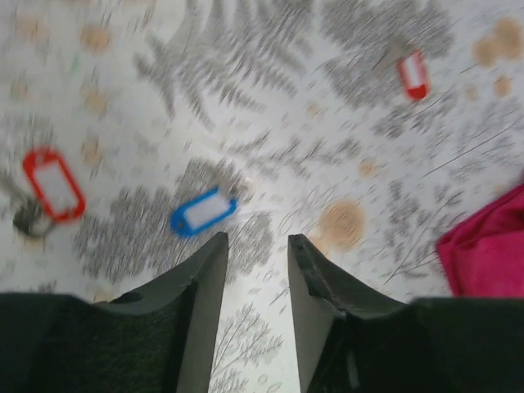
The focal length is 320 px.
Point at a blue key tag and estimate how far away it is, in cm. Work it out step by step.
Pixel: (203, 212)
Opposite edges: (172, 229), (226, 198)
Size in pixels = sqrt((226 - 172)^2 + (229 - 198)^2) = 62 px
Actual size ≈ 4.3 cm
Distance from the camera = focal length * actual size / size in pixels = 320 * 4.3 / 62 = 22.2 cm
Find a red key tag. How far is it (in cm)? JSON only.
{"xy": [53, 184], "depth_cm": 19.6}
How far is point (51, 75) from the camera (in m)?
0.201
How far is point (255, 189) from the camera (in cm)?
23.7
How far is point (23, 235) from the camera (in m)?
0.190
